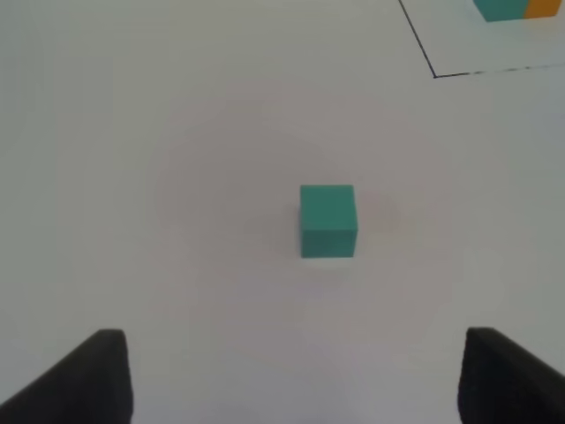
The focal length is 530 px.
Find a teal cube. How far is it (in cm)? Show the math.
Position in the image: (328, 212)
Opposite edges: (328, 185), (328, 257)
Span in pixels = 257 − 185 = 72 px
Physical span ≈ 5.2 cm
Depth = focal length × physical span / span in pixels = 530 × 5.2 / 72 = 38.3 cm
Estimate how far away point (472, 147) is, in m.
0.449
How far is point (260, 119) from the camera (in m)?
0.471
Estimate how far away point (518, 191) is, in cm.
42.2
